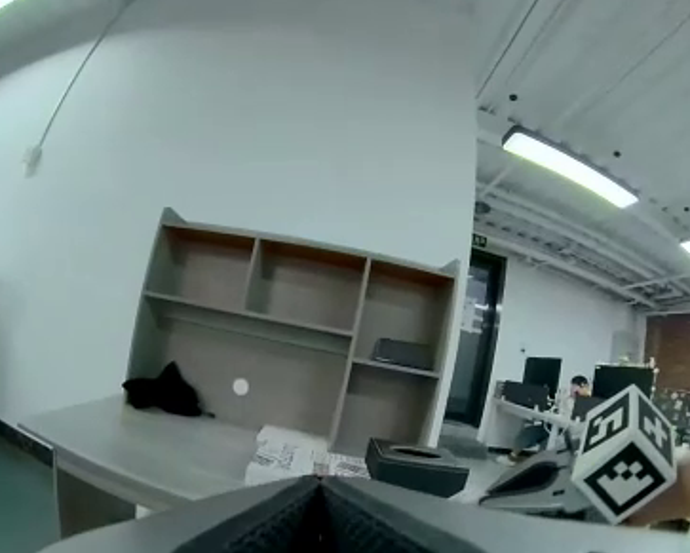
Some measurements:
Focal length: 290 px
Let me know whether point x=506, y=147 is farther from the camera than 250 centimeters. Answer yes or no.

no

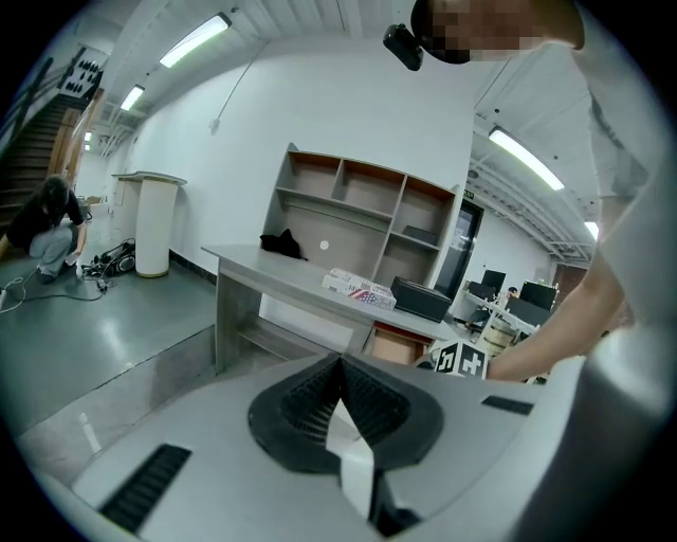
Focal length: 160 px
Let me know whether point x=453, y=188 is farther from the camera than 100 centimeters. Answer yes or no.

no

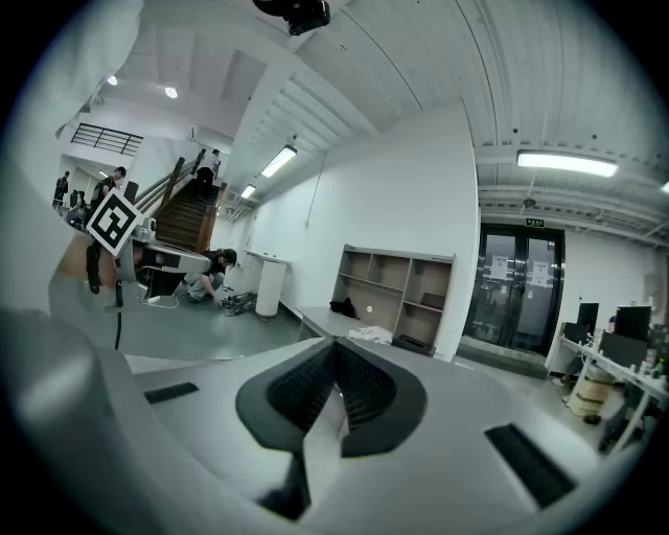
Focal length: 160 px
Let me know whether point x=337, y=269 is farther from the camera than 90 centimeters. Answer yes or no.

yes

